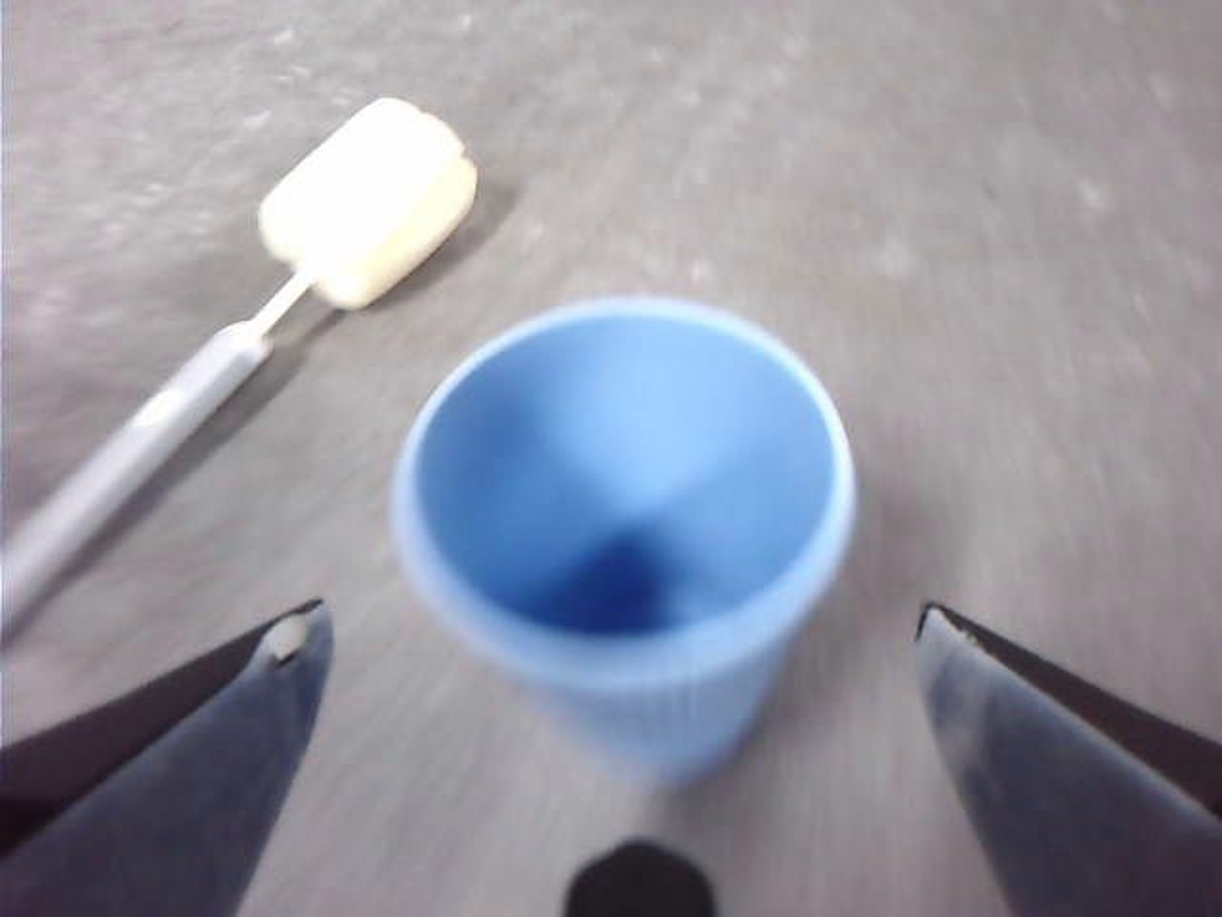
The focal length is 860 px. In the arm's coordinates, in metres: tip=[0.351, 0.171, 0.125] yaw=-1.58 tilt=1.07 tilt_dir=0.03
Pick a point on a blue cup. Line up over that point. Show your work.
Blue cup: at (621, 511)
Spot straight below the gripper: (630, 665)
Gap right in the picture ≈ -0.005 m
Gap up in the picture ≈ 0.063 m
Picture right, in the arm's axes = (cos(yaw), sin(yaw)) = (cos(-1.58), sin(-1.58)) = (-0.009, -1.000)
Picture up, in the arm's axes = (-sin(yaw), cos(yaw)) = (1.000, -0.009)
Move = gap right × picture right + gap up × picture up = -0.005 × (-0.009, -1.000) + 0.063 × (1.000, -0.009) = (0.063, 0.004) m
Target = tip + move = (0.351, 0.171) + (0.063, 0.004) = (0.414, 0.175) m
Length of the move = √(0.063² + 0.004²) = 0.063 m
Lined up already (within 0.02 m)? 0.063 ≥ 0.02, so no
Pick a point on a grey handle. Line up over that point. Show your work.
Grey handle: at (222, 363)
Spot straight below the gripper: (630, 665)
Gap right in the picture ≈ -0.146 m
Gap up in the picture ≈ 0.151 m
Picture right, in the arm's axes = (cos(yaw), sin(yaw)) = (cos(-1.58), sin(-1.58)) = (-0.009, -1.000)
Picture up, in the arm's axes = (-sin(yaw), cos(yaw)) = (1.000, -0.009)
Move = gap right × picture right + gap up × picture up = -0.146 × (-0.009, -1.000) + 0.151 × (1.000, -0.009) = (0.152, 0.145) m
Target = tip + move = (0.351, 0.171) + (0.152, 0.145) = (0.503, 0.316) m
Length of the move = √(0.152² + 0.145²) = 0.210 m
Lined up already (within 0.02 m)? 0.210 ≥ 0.02, so no
